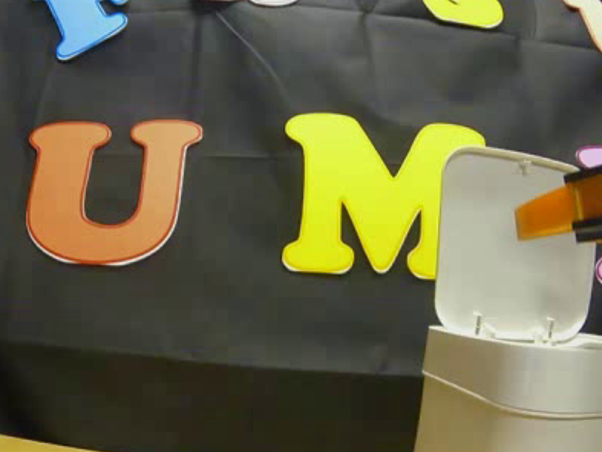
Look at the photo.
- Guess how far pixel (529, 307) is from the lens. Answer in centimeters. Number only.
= 42.9
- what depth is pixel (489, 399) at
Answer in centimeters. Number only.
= 27.0
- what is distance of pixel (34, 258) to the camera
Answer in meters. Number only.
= 0.682
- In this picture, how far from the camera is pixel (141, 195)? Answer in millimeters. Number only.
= 736
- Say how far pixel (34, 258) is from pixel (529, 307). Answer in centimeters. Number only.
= 68.3
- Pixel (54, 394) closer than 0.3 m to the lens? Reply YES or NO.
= NO
